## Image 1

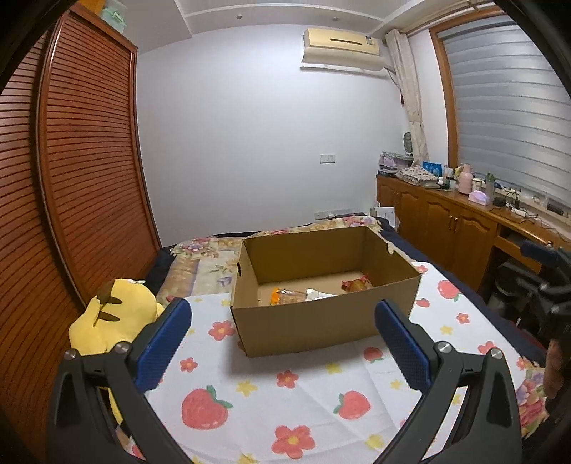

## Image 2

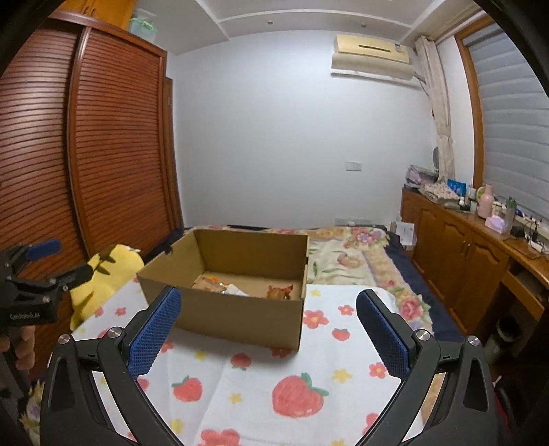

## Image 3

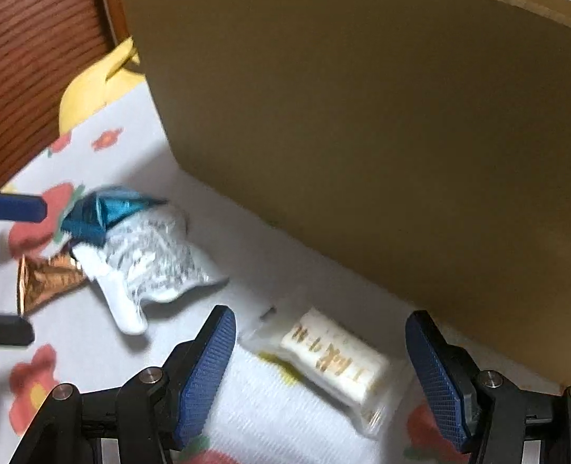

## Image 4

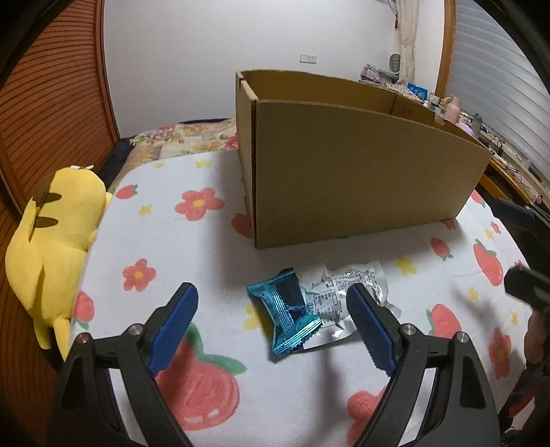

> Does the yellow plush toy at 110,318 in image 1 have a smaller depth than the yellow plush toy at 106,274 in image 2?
yes
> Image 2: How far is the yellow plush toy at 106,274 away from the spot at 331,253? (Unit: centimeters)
approximately 115.0 cm
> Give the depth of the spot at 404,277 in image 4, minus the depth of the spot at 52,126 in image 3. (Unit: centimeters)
-40.5 cm
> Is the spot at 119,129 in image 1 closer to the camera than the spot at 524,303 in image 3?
no
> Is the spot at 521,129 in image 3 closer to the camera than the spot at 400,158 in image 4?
yes
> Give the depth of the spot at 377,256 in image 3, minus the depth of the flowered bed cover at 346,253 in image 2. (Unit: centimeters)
-105.7 cm
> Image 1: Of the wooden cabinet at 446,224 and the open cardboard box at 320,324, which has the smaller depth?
the open cardboard box
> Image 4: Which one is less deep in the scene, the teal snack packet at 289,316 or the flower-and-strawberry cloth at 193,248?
the teal snack packet
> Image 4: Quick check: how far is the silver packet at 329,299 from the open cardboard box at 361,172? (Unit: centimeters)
approximately 9.1 cm
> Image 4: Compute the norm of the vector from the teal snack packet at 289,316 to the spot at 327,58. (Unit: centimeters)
approximately 225.3 cm
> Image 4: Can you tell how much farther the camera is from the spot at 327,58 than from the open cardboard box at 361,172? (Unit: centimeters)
approximately 137.0 cm
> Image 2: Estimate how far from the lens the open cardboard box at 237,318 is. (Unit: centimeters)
approximately 30.9 cm
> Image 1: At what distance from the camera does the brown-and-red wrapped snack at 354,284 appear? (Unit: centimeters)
approximately 45.0 cm
